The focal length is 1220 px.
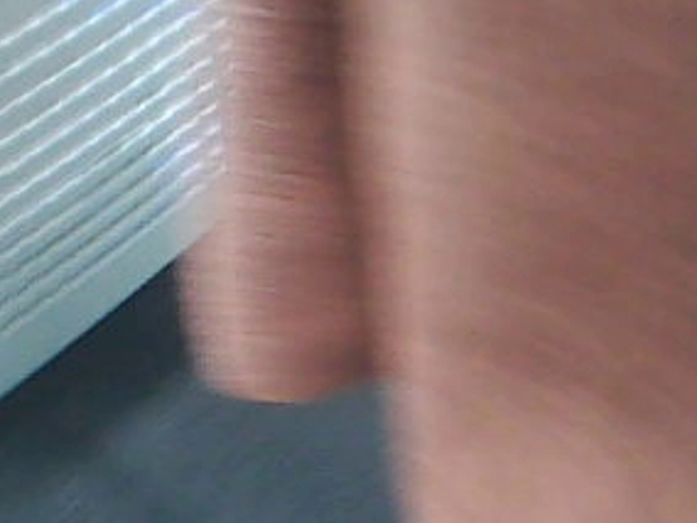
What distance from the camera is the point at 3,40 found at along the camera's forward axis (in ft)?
0.917

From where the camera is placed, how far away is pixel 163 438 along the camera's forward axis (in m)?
0.363

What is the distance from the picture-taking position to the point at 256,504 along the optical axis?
349 mm

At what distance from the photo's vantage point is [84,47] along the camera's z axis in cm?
30.6

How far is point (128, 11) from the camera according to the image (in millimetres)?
313

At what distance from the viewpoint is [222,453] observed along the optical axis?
0.360 m
